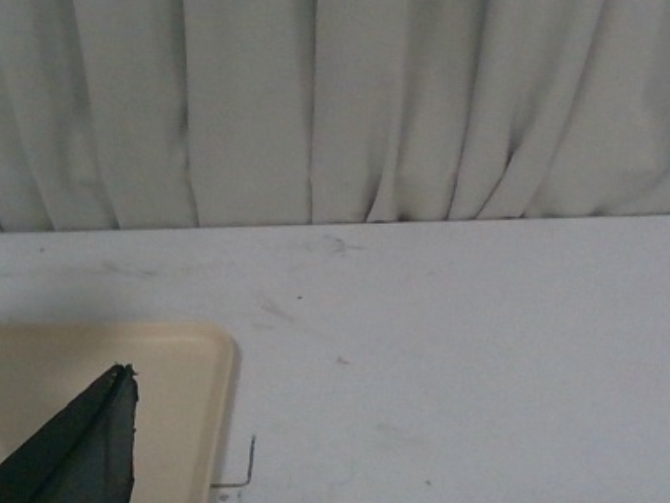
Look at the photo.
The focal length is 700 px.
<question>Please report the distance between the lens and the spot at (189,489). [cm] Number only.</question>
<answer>39.0</answer>
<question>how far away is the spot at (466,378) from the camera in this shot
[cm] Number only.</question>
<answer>46.4</answer>
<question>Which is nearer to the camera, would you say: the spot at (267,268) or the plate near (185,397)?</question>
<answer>plate near (185,397)</answer>
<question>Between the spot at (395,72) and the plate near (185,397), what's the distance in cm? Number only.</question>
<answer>27.0</answer>
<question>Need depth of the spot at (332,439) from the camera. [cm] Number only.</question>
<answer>42.3</answer>
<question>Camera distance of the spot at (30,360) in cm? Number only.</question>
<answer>47.9</answer>
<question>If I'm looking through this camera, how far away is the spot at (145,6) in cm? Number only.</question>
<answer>47.3</answer>
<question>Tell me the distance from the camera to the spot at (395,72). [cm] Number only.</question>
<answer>50.4</answer>
